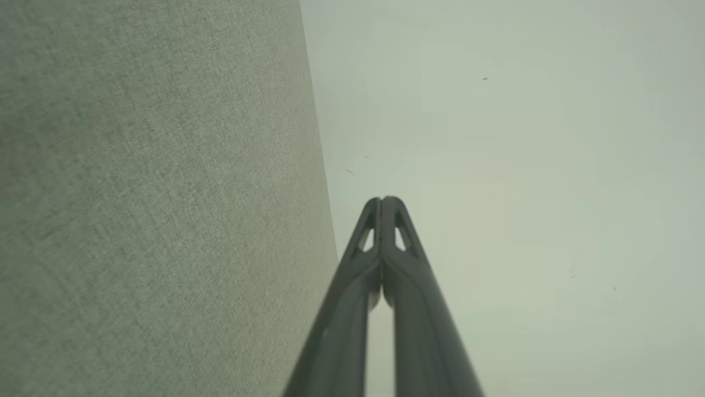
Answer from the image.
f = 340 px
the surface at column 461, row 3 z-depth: 49.5 cm
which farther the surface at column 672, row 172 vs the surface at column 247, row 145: the surface at column 672, row 172
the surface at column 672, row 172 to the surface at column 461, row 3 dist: 45.5 cm
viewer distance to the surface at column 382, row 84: 56.9 cm
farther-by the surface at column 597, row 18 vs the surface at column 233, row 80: 19.6 cm
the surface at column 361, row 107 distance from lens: 59.2 cm
